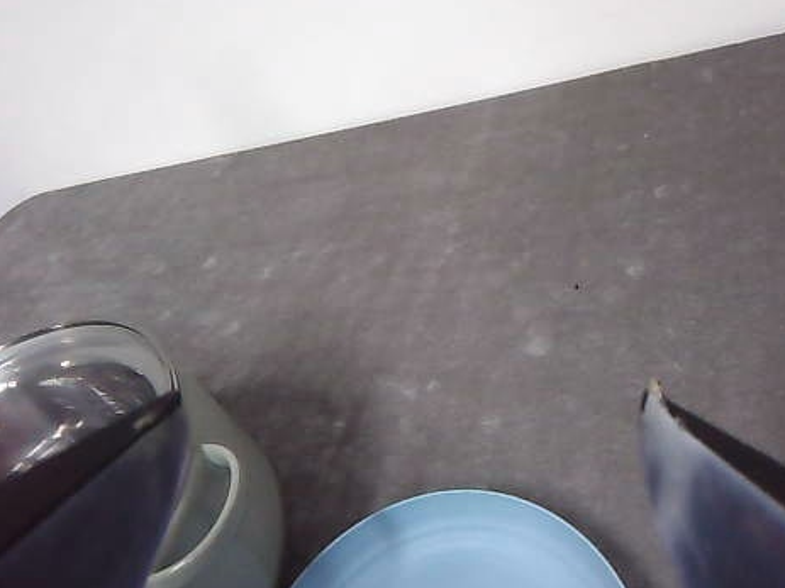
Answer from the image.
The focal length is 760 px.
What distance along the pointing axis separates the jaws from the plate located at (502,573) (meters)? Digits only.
0.200

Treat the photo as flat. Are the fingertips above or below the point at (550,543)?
above

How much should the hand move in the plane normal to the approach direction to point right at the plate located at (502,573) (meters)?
right 0.047, then down 0.225

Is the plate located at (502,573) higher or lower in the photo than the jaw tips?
lower

